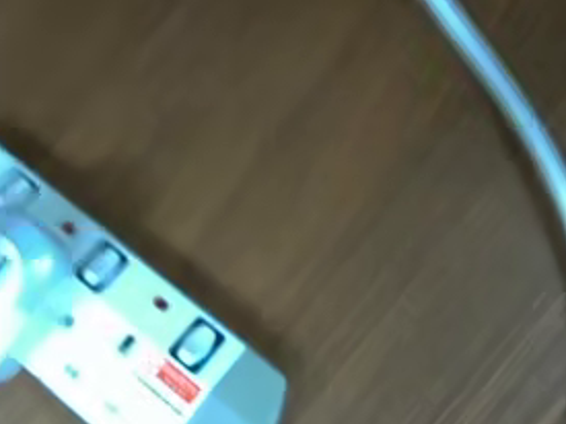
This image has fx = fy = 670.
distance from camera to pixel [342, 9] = 32.8 cm
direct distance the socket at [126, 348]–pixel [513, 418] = 16.5 cm
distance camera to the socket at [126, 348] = 27.4 cm
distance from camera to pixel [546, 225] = 29.8 cm
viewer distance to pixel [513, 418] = 28.1 cm
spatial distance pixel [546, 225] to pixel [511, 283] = 3.1 cm
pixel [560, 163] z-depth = 30.2 cm
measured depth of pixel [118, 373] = 27.1 cm
